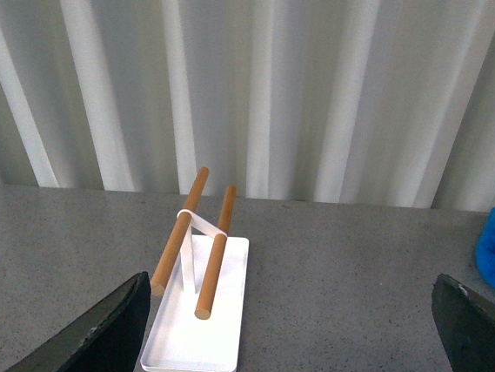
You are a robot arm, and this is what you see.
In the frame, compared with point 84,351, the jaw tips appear higher.
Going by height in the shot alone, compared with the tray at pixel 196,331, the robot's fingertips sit higher.
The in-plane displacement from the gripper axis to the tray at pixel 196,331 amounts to 8.3 centimeters to the left and 26.9 centimeters down.
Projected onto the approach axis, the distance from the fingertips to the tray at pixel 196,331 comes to 22.0 centimeters.
